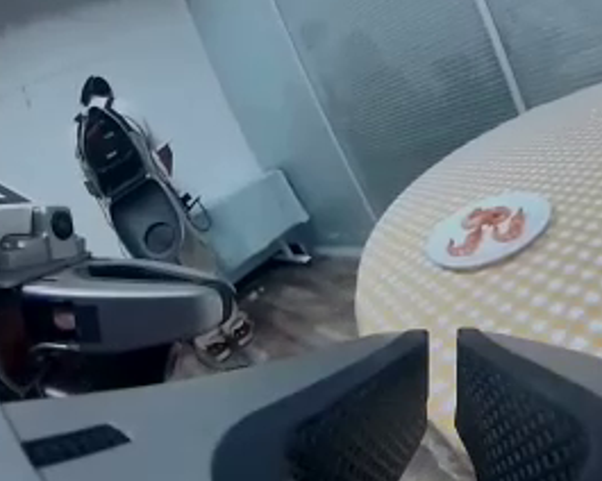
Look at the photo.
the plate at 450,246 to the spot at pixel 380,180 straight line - 4.8 ft.
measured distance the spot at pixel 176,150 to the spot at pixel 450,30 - 7.2 ft.
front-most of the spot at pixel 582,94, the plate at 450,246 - The plate at 450,246.
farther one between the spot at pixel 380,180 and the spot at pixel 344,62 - The spot at pixel 380,180.
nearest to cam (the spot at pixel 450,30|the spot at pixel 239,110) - The spot at pixel 450,30.
